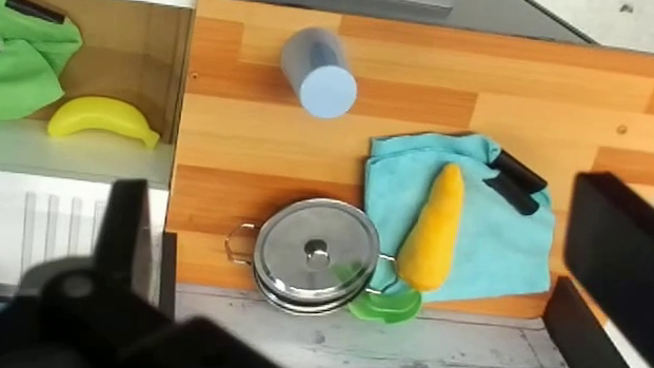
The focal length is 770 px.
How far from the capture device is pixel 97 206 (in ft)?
1.971

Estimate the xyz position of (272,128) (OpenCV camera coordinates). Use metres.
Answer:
(-0.042, -0.043, 0.591)

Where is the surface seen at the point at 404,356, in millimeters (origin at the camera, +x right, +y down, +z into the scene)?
(60, 136, 640)

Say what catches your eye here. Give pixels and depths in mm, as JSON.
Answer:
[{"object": "yellow banana", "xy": [99, 116], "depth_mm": 644}, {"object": "wooden counter", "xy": [536, 103], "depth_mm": 614}, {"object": "lid", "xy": [309, 235], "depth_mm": 627}, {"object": "turquoise cloth", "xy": [490, 246], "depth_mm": 651}]

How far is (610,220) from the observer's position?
145mm

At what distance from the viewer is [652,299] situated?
13.2 cm

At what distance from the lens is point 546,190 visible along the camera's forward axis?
0.632 metres

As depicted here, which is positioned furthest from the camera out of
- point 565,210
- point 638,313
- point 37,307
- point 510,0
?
point 510,0

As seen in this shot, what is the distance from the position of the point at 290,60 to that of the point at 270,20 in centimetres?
3.3

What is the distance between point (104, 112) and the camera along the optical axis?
64.5 centimetres

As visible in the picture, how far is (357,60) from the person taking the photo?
578 millimetres

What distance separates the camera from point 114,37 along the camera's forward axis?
627 mm

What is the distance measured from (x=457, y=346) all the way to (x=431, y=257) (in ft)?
0.313

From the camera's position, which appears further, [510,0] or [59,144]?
[510,0]

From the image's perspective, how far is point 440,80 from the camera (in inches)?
23.40

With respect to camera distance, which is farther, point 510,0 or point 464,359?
point 510,0

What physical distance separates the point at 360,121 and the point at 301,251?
11.5 centimetres

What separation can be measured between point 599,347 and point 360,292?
19.0cm
